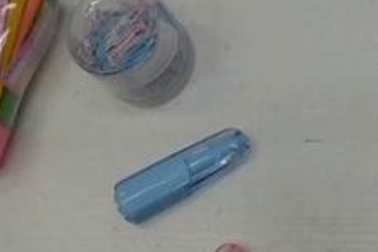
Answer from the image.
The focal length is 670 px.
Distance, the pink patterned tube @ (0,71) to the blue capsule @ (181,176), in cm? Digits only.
13.5

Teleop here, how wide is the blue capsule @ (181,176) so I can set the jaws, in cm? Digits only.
2.3

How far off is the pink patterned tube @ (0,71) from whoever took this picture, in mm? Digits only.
411

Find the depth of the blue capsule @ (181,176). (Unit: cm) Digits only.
37.9

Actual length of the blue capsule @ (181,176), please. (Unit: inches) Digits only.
3.3

